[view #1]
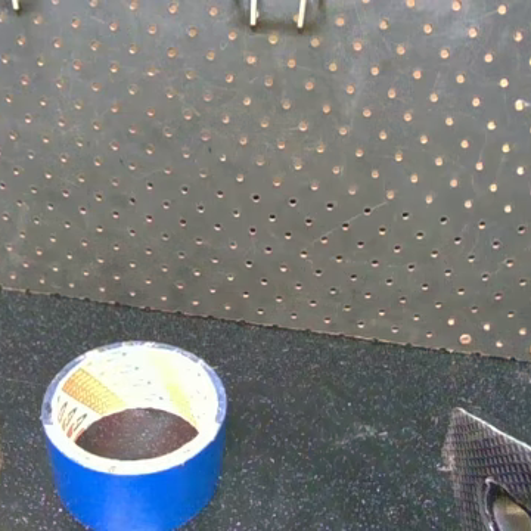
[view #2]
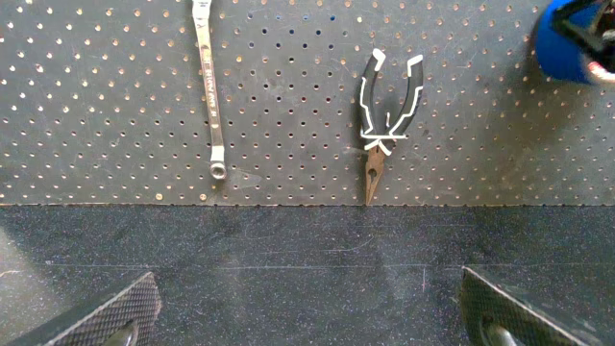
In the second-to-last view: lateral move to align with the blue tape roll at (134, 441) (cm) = left by 5
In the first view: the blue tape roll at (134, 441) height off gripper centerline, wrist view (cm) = down by 15
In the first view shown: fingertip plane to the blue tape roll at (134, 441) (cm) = 13
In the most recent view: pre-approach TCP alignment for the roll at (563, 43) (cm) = right by 23; up by 5
